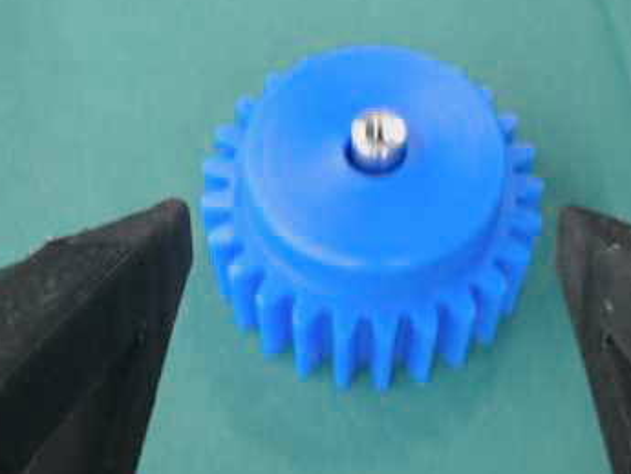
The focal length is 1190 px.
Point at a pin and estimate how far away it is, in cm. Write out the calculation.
Position in the image: (379, 136)
Edges: (377, 110), (377, 172)
Span in the image = 172 − 110 = 62 px
Real span ≈ 1.4 cm
Distance from the camera = focal length × real span / span in the image = 1190 × 1.4 / 62 = 26.9 cm
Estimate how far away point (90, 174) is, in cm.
30.6
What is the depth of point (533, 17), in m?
0.34
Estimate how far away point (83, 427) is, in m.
0.13
